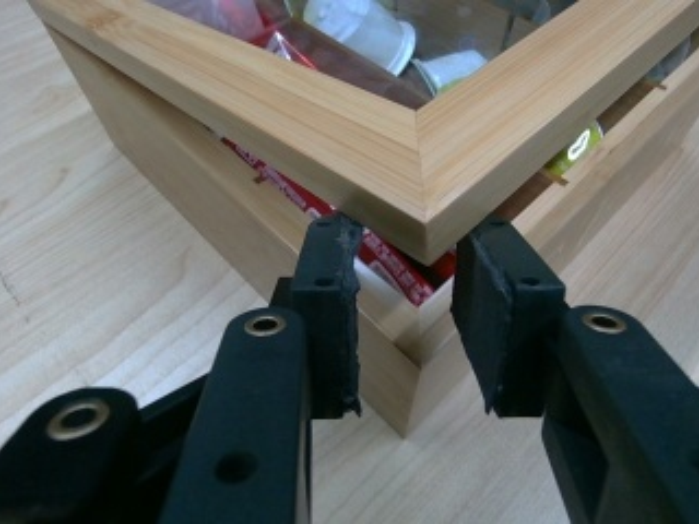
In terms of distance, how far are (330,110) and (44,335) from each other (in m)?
0.176

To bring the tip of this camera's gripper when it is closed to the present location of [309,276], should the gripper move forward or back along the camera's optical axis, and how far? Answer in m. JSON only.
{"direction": "back", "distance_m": 0.026}

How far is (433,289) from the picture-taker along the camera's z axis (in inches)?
5.11

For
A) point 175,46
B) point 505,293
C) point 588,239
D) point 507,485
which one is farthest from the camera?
point 588,239

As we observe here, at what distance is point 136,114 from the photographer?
193 millimetres

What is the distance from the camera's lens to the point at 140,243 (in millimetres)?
236

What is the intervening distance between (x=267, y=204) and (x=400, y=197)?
0.230 feet

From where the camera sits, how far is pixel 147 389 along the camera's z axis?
0.639 feet

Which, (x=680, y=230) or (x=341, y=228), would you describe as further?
(x=680, y=230)

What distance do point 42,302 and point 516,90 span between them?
0.217m

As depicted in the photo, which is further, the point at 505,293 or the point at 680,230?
the point at 680,230

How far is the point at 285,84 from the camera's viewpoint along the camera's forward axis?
0.397 feet

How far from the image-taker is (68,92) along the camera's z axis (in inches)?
12.07

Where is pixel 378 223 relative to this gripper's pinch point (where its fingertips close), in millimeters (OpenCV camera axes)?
(-4, -3, -12)

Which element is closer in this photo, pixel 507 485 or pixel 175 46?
pixel 175 46

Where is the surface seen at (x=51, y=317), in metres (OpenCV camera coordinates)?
(-0.132, 0.025, 0.215)

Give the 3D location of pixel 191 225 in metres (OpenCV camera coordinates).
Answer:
(-0.079, -0.018, 0.242)

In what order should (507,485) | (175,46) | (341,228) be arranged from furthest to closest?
(507,485)
(175,46)
(341,228)

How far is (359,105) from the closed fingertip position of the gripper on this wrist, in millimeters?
33

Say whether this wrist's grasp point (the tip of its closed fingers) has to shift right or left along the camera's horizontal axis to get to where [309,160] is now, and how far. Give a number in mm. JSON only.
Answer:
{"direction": "left", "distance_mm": 19}

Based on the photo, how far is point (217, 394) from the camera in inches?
2.42

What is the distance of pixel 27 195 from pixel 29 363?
10.1cm

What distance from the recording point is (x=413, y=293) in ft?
0.423

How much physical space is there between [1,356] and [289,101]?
17.9cm

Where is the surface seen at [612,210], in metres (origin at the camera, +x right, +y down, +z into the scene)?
(0.124, -0.024, 0.215)

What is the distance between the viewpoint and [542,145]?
0.104m

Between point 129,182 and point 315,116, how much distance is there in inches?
7.41
